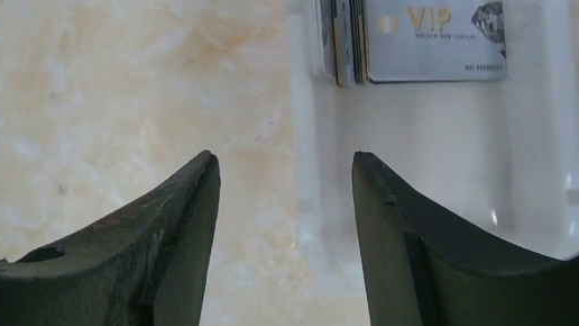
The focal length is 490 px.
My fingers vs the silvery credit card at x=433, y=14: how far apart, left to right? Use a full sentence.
Relative to the jaws, the side-to-side position of the silvery credit card at x=433, y=14 is 74mm right.

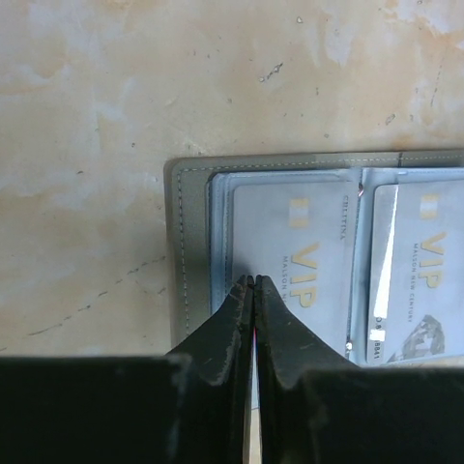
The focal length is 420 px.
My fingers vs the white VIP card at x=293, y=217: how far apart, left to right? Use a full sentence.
Relative to the jaws, the side-to-side position of the white VIP card at x=293, y=217 is 14mm right.

